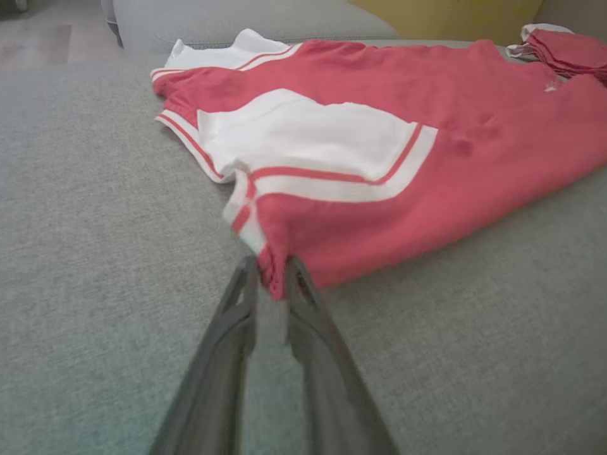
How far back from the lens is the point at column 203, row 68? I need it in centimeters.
The z-distance from the camera to the point at column 203, row 68 is 23.8 centimeters.
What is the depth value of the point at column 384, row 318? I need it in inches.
The point at column 384, row 318 is at a depth of 5.3 inches.
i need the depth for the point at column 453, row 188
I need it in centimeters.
The distance between the lens and the point at column 453, row 188 is 17.9 centimeters.
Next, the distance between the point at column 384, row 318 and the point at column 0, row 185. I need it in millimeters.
The distance separating the point at column 384, row 318 and the point at column 0, row 185 is roughly 206 millimeters.
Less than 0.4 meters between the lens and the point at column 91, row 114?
yes
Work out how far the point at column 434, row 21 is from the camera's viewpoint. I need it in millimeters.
The point at column 434, row 21 has a depth from the camera of 701 millimeters.
